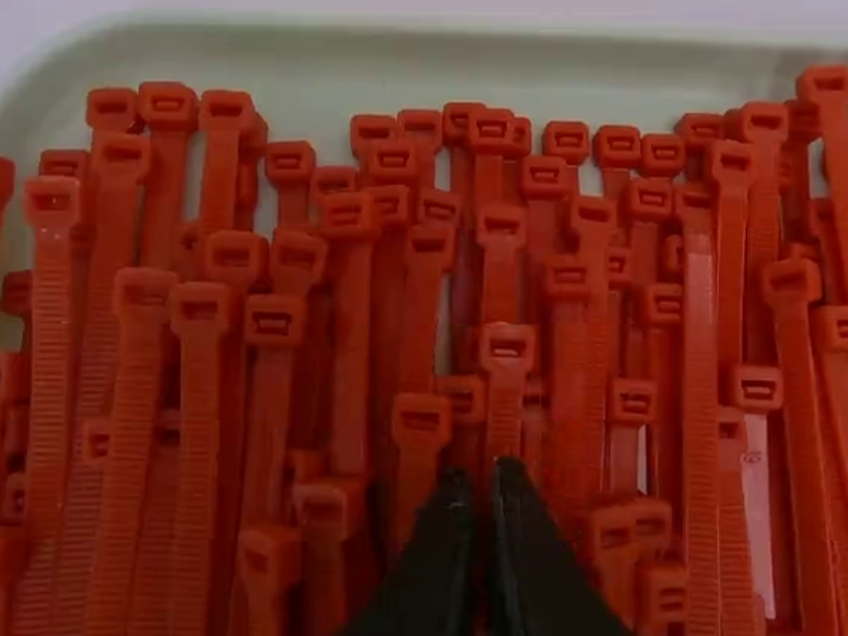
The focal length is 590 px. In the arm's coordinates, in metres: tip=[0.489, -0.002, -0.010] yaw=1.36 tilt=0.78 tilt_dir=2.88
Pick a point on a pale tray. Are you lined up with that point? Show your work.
Pale tray: pixel (438, 56)
Where the gripper would land if lowered straight down: (483, 494)
Offset right in the image ≈ -0.009 m
Offset up in the image ≈ 0.087 m
Image right, in the arm's axes = (cos(yaw), sin(yaw)) = (cos(1.36), sin(1.36)) = (0.209, 0.978)
Image up, in the arm's axes = (-sin(yaw), cos(yaw)) = (-0.978, 0.209)
Move = offset right × image right + offset up × image up = -0.009 × (0.209, 0.978) + 0.087 × (-0.978, 0.209) = (-0.087, 0.009) m
New position = tip + move = (0.489, -0.002) + (-0.087, 0.009) = (0.402, 0.007) m
Distance to move = √((-0.087)² + 0.009²) = 0.087 m
Lined up (within 0.02 m)? 0.087 ≥ 0.02, so no
